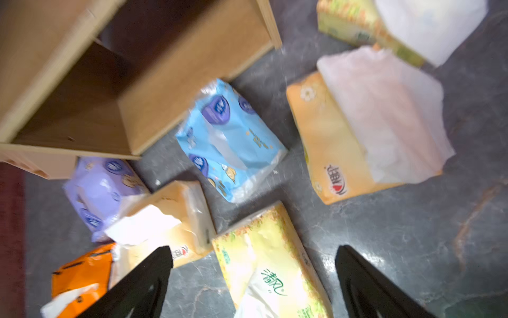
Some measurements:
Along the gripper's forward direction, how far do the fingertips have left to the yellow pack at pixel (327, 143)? Roughly 0.097 m.
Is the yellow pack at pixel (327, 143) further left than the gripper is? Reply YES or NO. NO.
